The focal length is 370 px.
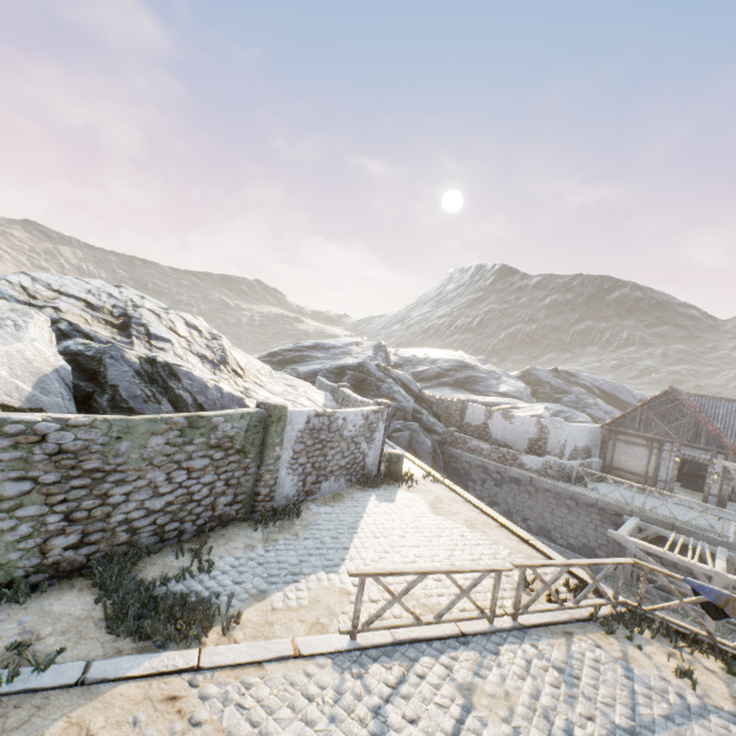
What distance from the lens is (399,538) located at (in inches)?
407

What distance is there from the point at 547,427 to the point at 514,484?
3755 millimetres

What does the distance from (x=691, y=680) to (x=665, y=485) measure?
1807cm

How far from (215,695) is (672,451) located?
24704mm

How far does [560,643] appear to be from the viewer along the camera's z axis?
714 cm

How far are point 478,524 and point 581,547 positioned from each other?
9440mm

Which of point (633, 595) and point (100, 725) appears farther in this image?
point (633, 595)

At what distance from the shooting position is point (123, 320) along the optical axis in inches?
602

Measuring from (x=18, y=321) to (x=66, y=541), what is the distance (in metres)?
5.86

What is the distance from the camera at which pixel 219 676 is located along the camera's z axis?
209 inches

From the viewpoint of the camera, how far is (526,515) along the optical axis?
19.9m

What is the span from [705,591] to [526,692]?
5106 mm

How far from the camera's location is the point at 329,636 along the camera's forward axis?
20.7ft

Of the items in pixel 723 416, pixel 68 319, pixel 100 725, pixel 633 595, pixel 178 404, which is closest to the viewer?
pixel 100 725

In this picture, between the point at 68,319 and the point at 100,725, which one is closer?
the point at 100,725

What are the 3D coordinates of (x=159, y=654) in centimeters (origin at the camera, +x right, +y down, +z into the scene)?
(-308, 423, 543)

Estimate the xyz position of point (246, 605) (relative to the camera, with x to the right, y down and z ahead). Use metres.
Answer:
(-2.25, 4.40, 6.81)

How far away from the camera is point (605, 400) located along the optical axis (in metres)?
39.6

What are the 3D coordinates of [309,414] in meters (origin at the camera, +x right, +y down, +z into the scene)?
(-1.81, 1.45, 11.45)

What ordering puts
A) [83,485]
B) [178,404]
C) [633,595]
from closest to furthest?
1. [83,485]
2. [178,404]
3. [633,595]

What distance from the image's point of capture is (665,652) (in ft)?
24.2

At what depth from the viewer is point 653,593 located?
50.6ft
